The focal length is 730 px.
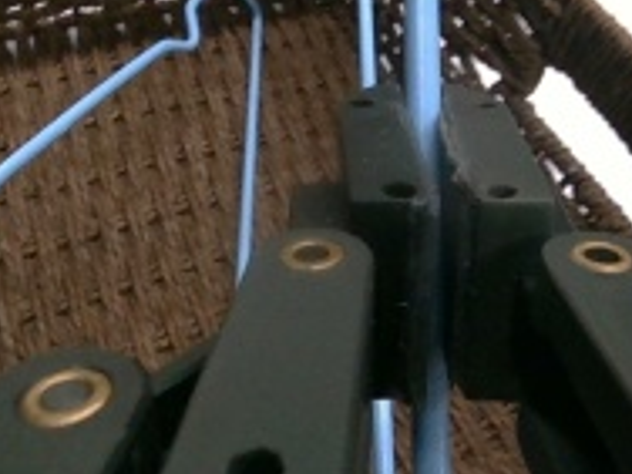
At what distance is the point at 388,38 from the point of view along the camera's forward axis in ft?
1.110

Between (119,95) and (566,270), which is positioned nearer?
(566,270)

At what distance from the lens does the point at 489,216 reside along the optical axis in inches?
3.35

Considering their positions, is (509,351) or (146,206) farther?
(146,206)

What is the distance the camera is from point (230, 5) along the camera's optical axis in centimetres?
35.7

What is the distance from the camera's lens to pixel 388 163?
9.6 centimetres

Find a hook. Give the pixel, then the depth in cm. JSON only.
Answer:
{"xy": [257, 28], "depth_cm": 34.9}

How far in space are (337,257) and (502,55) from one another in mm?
216

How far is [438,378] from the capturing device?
9.8 cm

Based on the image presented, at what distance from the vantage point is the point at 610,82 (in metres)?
0.232

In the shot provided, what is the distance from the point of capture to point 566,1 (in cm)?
23.9

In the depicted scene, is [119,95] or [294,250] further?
[119,95]

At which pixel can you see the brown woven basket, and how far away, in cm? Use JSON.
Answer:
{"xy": [72, 193], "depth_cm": 27.9}

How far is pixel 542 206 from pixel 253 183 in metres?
0.216

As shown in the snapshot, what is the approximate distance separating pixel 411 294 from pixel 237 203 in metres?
0.205

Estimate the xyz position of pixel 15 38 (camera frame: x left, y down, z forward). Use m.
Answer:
(0.128, -0.085, 0.316)

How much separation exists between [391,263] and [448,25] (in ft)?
0.753

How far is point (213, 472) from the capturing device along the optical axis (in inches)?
2.12

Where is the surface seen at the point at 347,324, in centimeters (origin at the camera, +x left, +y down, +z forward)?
(-0.3, 0.8, 6.9)
